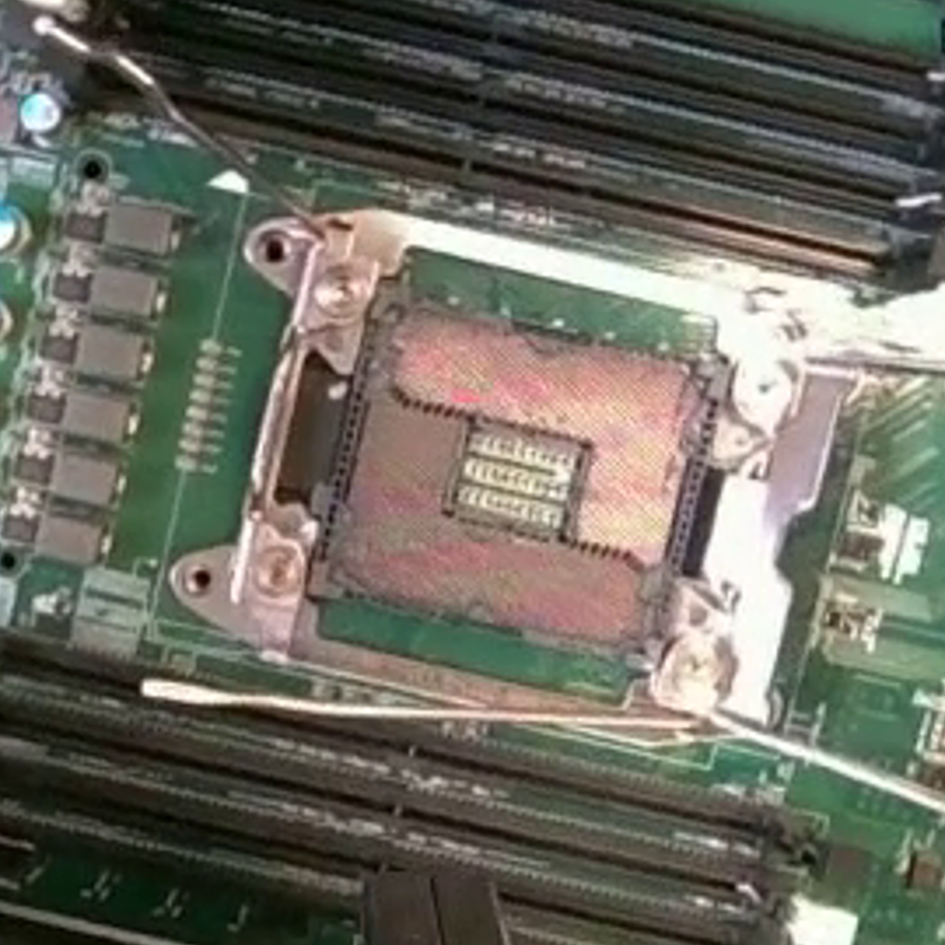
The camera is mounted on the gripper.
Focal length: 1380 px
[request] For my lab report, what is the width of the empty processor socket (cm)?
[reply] 5.8cm wide.
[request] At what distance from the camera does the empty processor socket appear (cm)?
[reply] Looks like 22.9cm.
